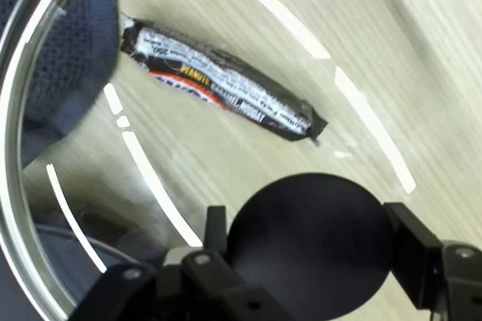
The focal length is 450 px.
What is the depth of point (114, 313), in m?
0.10
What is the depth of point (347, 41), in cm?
28.1
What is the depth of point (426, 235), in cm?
13.9
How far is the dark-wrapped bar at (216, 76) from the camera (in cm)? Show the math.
True size ~ 13.7 cm
Edges: (122, 33), (324, 127)
Size in the image = sqrt((324 - 122)**2 + (127 - 33)**2) = 223 px
Depth = focal length * true size / size in the image = 450 * 13.7 / 223 = 27.6 cm
